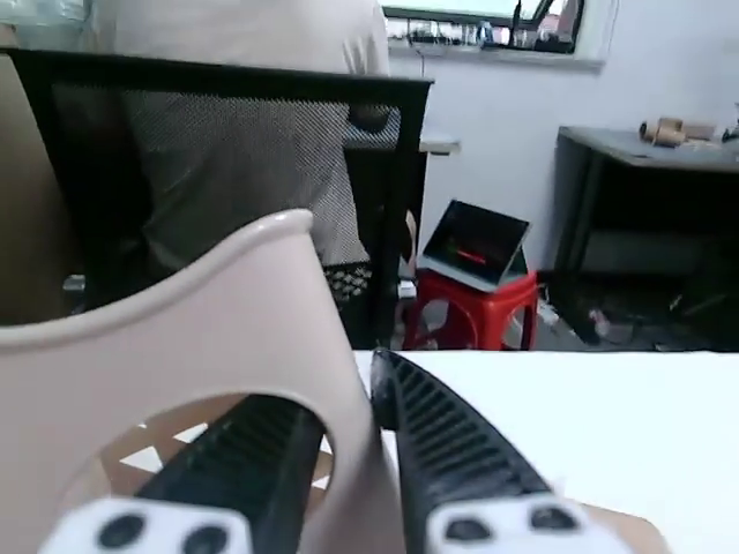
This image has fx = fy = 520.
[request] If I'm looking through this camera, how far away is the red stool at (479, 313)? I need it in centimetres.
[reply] Roughly 126.5 centimetres.
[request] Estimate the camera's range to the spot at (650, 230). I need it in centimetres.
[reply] I'd say 194.2 centimetres.
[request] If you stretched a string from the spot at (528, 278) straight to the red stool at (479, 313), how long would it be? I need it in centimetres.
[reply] Around 18.6 centimetres.
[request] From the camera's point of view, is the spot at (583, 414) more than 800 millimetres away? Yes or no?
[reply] No
